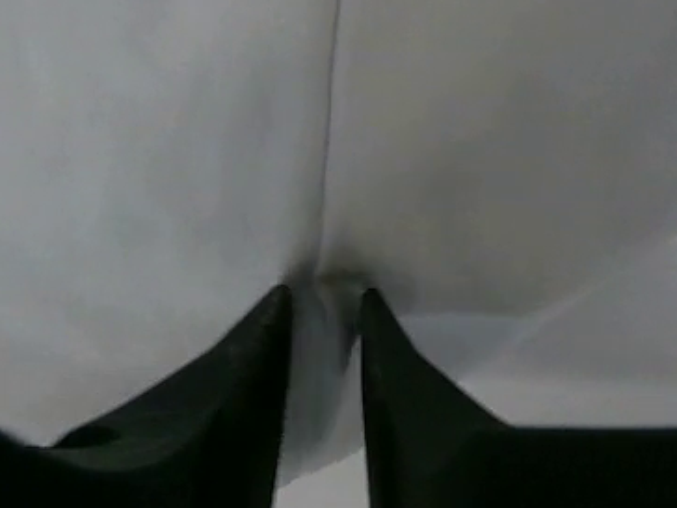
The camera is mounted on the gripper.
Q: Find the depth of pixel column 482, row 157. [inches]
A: approximately 6.1 in
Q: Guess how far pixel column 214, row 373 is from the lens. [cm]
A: approximately 10.1 cm
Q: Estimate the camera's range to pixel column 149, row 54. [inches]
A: approximately 6.0 in
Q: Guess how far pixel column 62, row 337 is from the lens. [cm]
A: approximately 20.2 cm
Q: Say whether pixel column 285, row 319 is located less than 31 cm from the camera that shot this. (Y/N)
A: Y
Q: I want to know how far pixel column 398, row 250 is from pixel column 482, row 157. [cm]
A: approximately 2.9 cm
